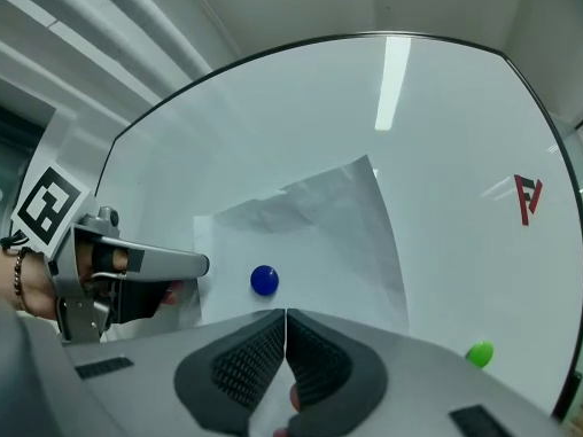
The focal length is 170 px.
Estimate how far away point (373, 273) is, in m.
0.138
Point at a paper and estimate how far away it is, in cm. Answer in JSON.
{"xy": [318, 234], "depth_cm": 16.2}
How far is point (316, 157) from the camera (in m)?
0.182
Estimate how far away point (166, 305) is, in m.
0.204
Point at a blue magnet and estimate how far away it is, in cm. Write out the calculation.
Location: (265, 280)
Endpoints: (264, 265), (264, 296)
Apparent span = 296 - 265 = 31 px
True span ≈ 3.0 cm
Distance = focal length · true span / apparent span = 170 · 3.0 / 31 = 16.5 cm
